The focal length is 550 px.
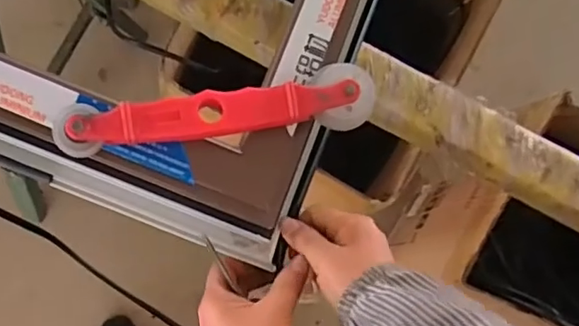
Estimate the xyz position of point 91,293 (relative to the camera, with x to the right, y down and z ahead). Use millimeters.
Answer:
(-487, 319, 1267)

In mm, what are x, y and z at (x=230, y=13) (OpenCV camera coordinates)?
(-51, -120, 455)

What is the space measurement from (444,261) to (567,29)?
37.89 inches

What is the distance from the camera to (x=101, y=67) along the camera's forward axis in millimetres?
1235

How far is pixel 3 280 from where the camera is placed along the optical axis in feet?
3.901

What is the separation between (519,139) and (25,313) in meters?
1.150

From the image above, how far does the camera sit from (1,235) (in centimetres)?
117.3

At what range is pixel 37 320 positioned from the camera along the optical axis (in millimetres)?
1219

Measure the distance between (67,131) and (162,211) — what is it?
0.371ft

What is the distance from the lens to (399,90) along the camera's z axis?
18.57 inches

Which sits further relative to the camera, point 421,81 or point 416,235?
point 416,235

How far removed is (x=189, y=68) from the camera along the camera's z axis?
1003 mm

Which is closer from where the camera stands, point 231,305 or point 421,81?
point 231,305

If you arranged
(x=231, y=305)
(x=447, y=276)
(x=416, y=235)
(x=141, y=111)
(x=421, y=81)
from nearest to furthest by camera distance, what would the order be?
1. (x=141, y=111)
2. (x=231, y=305)
3. (x=421, y=81)
4. (x=447, y=276)
5. (x=416, y=235)

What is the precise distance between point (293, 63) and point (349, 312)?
0.547ft

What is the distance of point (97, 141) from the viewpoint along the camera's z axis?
321mm

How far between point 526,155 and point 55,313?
1133mm

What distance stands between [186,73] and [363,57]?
23.59 inches

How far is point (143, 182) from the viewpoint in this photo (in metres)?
0.355

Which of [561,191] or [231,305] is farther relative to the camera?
[561,191]

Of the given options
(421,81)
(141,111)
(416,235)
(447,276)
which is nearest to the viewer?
(141,111)

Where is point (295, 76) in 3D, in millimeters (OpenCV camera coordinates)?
(2, -56, 373)

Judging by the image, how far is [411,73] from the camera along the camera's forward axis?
1.548 ft
